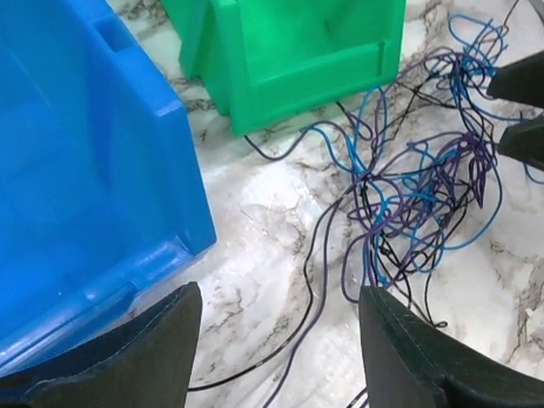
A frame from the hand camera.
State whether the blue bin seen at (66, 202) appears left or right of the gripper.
left
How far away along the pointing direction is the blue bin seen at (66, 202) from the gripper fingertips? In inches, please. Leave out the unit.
3.1
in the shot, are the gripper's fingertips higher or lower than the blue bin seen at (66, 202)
lower
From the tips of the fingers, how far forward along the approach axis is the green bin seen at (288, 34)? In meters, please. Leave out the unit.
0.223
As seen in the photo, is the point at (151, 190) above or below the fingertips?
above
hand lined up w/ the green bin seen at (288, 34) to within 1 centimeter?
no
